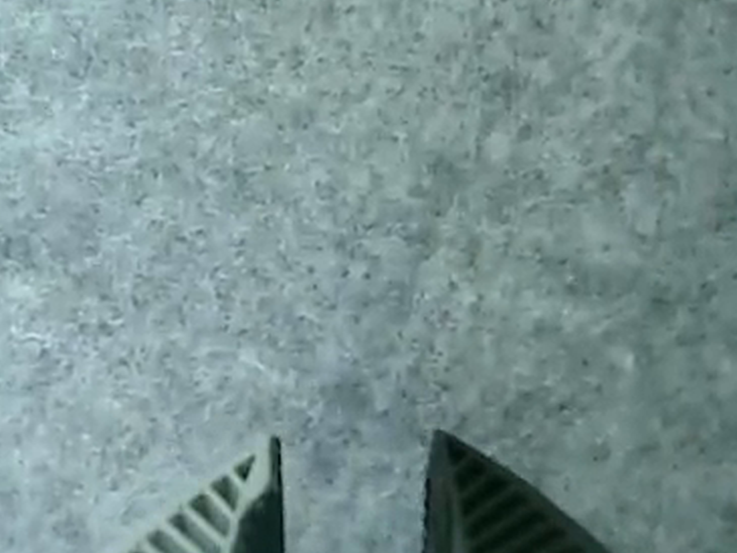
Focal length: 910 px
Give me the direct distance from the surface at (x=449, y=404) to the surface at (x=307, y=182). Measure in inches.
1.8
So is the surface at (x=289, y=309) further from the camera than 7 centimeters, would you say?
yes
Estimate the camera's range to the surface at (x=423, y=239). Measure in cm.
15.5
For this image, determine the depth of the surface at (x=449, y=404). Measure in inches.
6.0
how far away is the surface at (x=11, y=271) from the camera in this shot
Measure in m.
0.156
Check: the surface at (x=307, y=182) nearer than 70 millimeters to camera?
no
